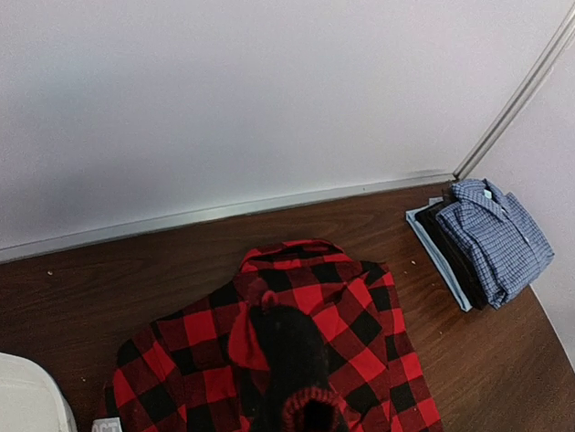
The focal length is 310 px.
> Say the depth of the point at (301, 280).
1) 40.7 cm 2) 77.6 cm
1
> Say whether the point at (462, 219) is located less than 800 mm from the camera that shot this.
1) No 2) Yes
2
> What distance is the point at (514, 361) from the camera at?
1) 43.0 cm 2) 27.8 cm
1
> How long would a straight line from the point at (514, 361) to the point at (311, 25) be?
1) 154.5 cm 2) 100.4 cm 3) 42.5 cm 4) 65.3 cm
4
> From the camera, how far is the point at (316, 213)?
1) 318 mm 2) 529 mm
2
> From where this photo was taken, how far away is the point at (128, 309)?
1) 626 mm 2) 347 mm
2
